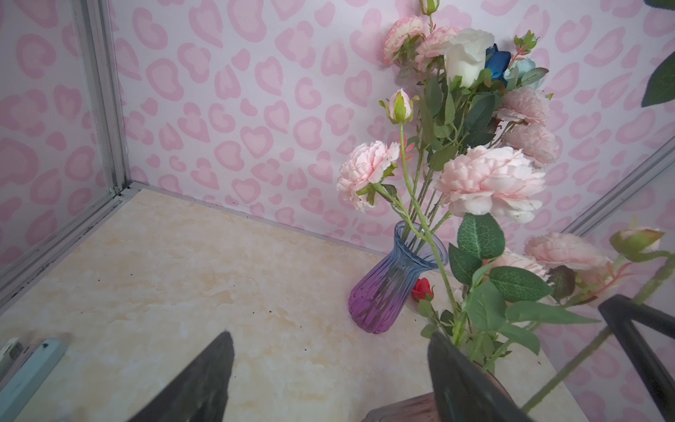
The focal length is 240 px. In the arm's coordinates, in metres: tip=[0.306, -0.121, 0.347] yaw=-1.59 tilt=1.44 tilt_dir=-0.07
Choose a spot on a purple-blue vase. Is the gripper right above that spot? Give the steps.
Purple-blue vase: pixel (378, 296)
Spot straight below the gripper: below the picture
Offset right in the picture ~ 0.202 m
Offset up in the picture ~ 0.241 m
Picture right, in the arm's axes = (cos(yaw), sin(yaw)) = (cos(-1.59), sin(-1.59)) = (-0.019, -1.000)
Picture up, in the arm's axes = (-sin(yaw), cos(yaw)) = (1.000, -0.019)
Move = offset right * picture right + offset up * picture up = 0.202 * (-0.019, -1.000) + 0.241 * (1.000, -0.019) = (0.237, -0.207) m
Goal = tip + move = (0.306, -0.121) + (0.237, -0.207) = (0.543, -0.328) m
Distance to move = sqrt(0.237**2 + (-0.207)**2) = 0.315 m
Lined up (within 0.02 m)? 0.315 >= 0.02, so no
